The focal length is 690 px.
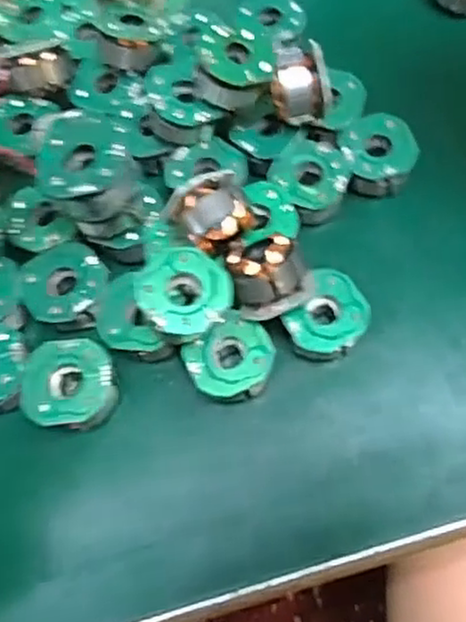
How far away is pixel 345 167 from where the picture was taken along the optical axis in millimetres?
281

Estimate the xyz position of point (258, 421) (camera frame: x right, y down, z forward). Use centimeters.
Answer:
(1.0, 4.2, 26.7)

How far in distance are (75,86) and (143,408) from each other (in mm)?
146

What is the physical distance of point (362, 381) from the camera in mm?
268

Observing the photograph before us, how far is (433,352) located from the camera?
269mm

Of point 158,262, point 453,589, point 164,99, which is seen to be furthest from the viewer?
point 453,589

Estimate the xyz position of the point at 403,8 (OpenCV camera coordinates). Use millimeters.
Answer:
(86, -154, 330)

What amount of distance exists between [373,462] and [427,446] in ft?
0.068

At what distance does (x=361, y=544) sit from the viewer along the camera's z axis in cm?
25.3

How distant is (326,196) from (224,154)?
4.7cm

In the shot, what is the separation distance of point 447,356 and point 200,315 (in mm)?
101

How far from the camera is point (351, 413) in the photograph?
264 millimetres

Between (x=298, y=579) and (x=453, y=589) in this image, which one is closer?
(x=298, y=579)

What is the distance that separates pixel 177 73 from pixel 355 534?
0.196 m

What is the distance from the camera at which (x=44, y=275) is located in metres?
0.276

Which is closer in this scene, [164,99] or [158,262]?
[158,262]

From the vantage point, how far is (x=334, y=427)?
0.264 m

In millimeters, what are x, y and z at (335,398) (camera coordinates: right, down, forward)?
(40, 33, 268)

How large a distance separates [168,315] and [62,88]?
0.132 meters

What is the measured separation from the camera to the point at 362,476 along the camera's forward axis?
0.845ft

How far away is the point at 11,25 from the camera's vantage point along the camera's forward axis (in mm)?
323

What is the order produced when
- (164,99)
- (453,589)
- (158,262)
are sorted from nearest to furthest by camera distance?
1. (158,262)
2. (164,99)
3. (453,589)
